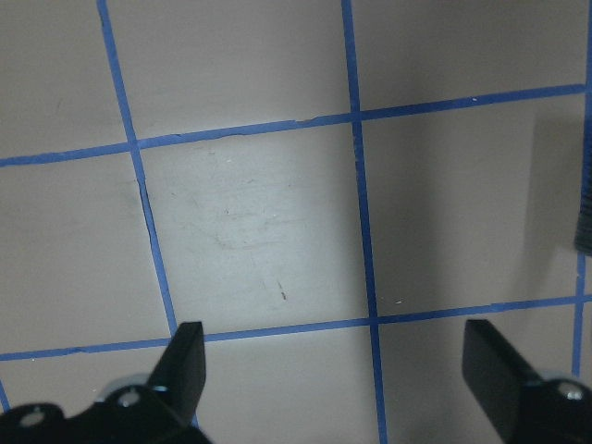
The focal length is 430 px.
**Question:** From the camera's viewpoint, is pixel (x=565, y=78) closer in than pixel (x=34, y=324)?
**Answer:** yes

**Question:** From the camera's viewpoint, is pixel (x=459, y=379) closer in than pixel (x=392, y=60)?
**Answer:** no

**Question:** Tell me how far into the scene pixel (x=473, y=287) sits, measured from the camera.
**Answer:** about 500mm

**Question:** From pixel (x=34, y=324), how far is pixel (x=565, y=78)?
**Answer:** about 655mm

